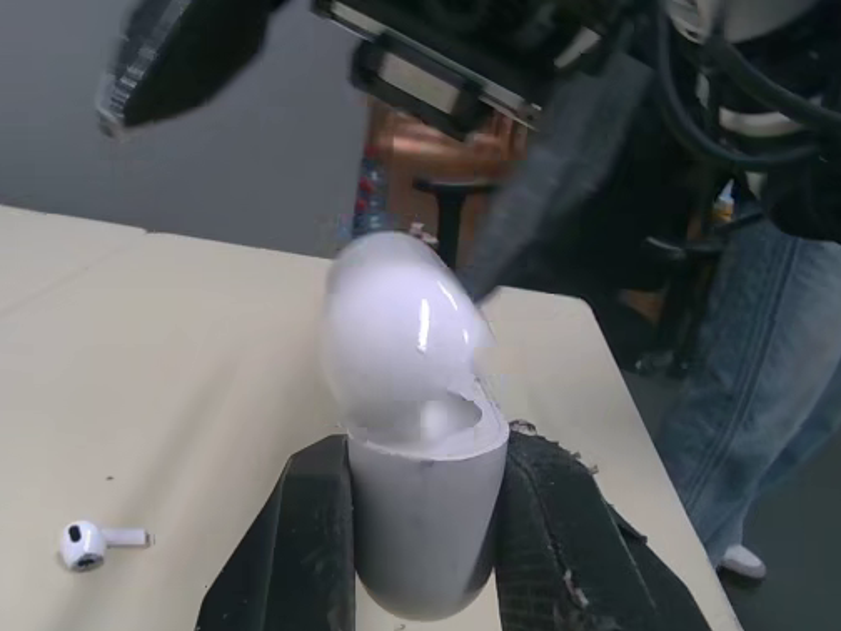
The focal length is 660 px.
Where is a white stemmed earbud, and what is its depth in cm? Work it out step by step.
Pixel: (84, 541)
Edges: (60, 545), (149, 545)
Apparent size = 149 - 60 = 89 px
Real size: about 3.0 cm
Depth = focal length * real size / apparent size = 660 * 3.0 / 89 = 22.2 cm
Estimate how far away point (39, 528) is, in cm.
24.0
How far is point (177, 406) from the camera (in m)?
0.329
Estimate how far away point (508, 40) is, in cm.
14.0
